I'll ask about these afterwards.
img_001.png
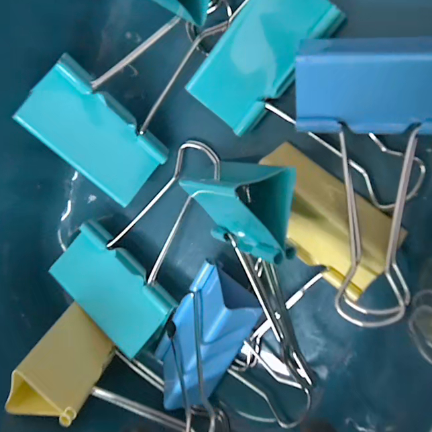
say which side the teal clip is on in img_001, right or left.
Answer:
left
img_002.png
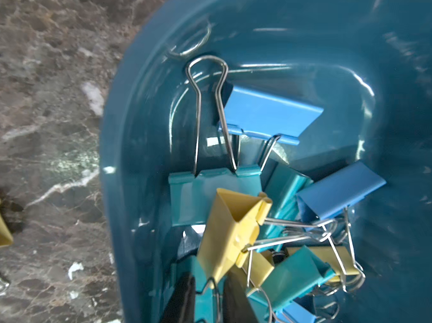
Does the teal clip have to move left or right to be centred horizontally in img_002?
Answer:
left
